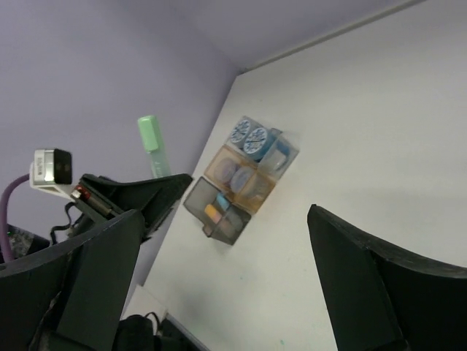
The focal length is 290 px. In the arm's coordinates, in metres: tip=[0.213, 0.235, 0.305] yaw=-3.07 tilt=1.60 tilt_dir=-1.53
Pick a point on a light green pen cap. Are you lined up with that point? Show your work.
Light green pen cap: at (148, 124)
Going straight down, the gripper lands at: (423, 326)
Offset right in the image: about -0.133 m
Offset up in the image: about 0.196 m
Image right, in the arm's axes = (cos(yaw), sin(yaw)) = (cos(-3.07), sin(-3.07)) = (-0.997, -0.072)
Image up, in the arm's axes = (-sin(yaw), cos(yaw)) = (0.072, -0.997)
Move = offset right * image right + offset up * image up = -0.133 * (-0.997, -0.072) + 0.196 * (0.072, -0.997) = (0.147, -0.186) m
Target = tip + move = (0.213, 0.235) + (0.147, -0.186) = (0.360, 0.049) m
Distance to move = sqrt(0.147^2 + (-0.186)^2) = 0.237 m
Lined up (within 0.02 m)? 0.237 >= 0.02, so no
